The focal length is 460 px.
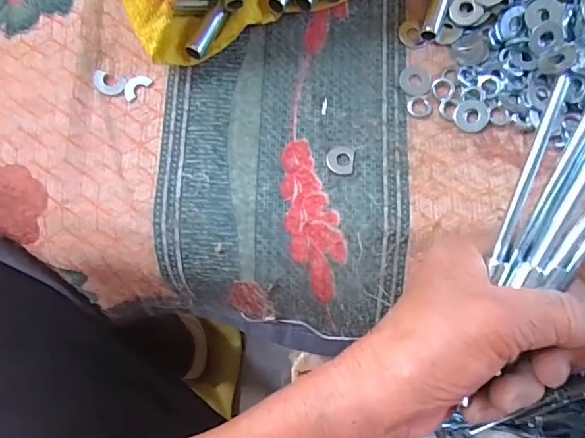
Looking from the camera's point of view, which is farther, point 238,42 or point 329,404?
point 238,42

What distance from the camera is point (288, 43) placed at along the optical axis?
10.87 inches

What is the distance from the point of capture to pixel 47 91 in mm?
261

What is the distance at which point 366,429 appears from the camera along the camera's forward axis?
19.3cm

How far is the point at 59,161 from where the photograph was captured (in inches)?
10.05

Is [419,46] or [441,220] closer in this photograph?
[441,220]

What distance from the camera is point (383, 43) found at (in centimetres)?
27.7

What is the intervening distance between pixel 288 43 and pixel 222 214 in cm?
11.2

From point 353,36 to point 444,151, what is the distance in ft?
0.29

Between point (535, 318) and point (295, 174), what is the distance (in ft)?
0.45

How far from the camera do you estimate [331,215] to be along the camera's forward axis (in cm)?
25.1

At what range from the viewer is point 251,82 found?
0.885ft

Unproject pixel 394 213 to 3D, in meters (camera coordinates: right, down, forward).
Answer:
(0.055, -0.003, 0.251)

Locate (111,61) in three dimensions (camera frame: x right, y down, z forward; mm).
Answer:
(-107, -93, 269)

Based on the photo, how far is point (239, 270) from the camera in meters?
0.26

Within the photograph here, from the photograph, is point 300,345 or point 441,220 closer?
point 441,220

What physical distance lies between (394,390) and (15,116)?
25.0 cm

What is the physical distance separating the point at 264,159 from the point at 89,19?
133mm

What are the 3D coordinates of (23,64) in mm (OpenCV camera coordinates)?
(-158, -91, 267)

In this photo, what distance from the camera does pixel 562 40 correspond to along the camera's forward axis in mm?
263

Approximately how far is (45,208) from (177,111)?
0.09 metres
